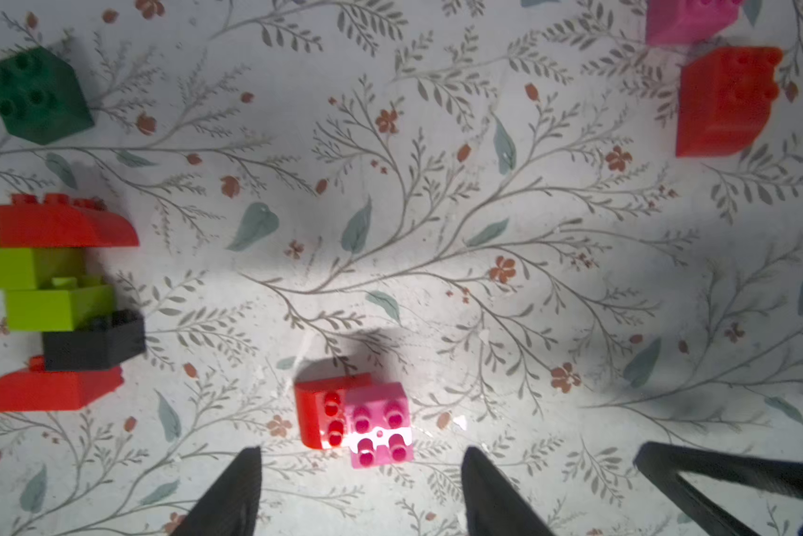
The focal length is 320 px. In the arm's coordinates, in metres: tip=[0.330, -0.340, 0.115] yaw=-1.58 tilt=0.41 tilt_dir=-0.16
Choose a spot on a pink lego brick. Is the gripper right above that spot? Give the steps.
Pink lego brick: at (378, 418)
Where the gripper would land: (346, 360)
Gap right in the image ≈ 0.014 m
Gap up in the image ≈ -0.016 m
Image right, in the arm's axes = (cos(yaw), sin(yaw)) = (cos(-1.58), sin(-1.58)) = (-0.009, -1.000)
Image up, in the arm's axes = (-sin(yaw), cos(yaw)) = (1.000, -0.009)
Move = gap right × image right + gap up × image up = 0.014 × (-0.009, -1.000) + (-0.016) × (1.000, -0.009) = (-0.016, -0.014) m
Target = tip + move = (0.330, -0.340) + (-0.016, -0.014) = (0.314, -0.354) m
Distance to move = √((-0.016)² + (-0.014)²) = 0.021 m
Lined up (within 0.02 m)? 0.021 ≥ 0.02, so no
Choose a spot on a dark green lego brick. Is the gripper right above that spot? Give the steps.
Dark green lego brick: at (32, 81)
Where the gripper would land: (346, 360)
Gap right in the image ≈ -0.157 m
Gap up in the image ≈ 0.142 m
Image right, in the arm's axes = (cos(yaw), sin(yaw)) = (cos(-1.58), sin(-1.58)) = (-0.009, -1.000)
Image up, in the arm's axes = (-sin(yaw), cos(yaw)) = (1.000, -0.009)
Move = gap right × image right + gap up × image up = -0.157 × (-0.009, -1.000) + 0.142 × (1.000, -0.009) = (0.143, 0.156) m
Target = tip + move = (0.330, -0.340) + (0.143, 0.156) = (0.473, -0.184) m
Distance to move = √(0.143² + 0.156²) = 0.212 m
Lined up (within 0.02 m)? 0.212 ≥ 0.02, so no
